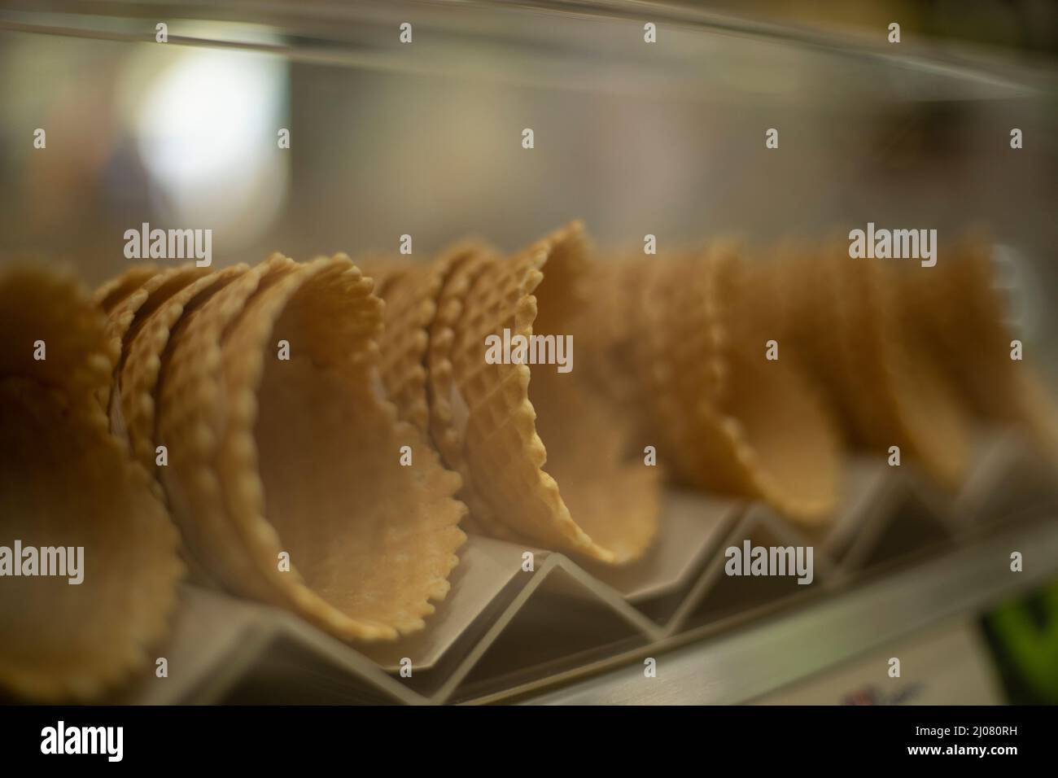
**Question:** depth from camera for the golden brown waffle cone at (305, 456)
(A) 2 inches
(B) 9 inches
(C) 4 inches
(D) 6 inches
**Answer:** (B) 9 inches

